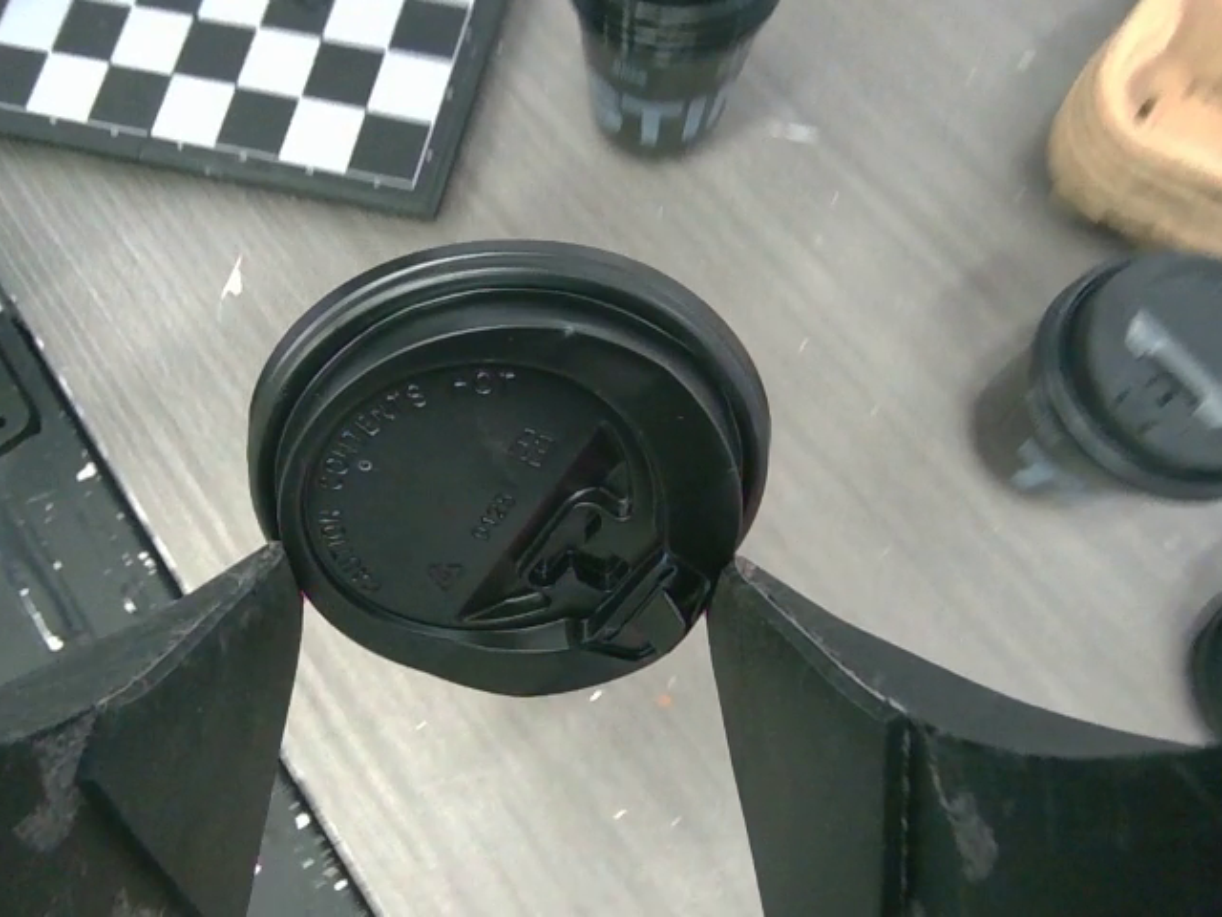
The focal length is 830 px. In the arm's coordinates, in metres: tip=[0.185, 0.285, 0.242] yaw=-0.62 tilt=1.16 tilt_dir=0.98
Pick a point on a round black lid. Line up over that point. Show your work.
Round black lid: pixel (510, 469)
Where the gripper would land: (506, 569)
Gap right in the image ≈ 0.003 m
Gap up in the image ≈ 0.012 m
Image right, in the arm's axes = (cos(yaw), sin(yaw)) = (cos(-0.62), sin(-0.62)) = (0.814, -0.581)
Image up, in the arm's axes = (-sin(yaw), cos(yaw)) = (0.581, 0.814)
Move = gap right × image right + gap up × image up = 0.003 × (0.814, -0.581) + 0.012 × (0.581, 0.814) = (0.009, 0.008) m
Goal = tip + move = (0.185, 0.285) + (0.009, 0.008) = (0.194, 0.293) m
Length of the move = √(0.009² + 0.008²) = 0.012 m
Already lined up (within 0.02 m)? 0.012 < 0.02, so yes
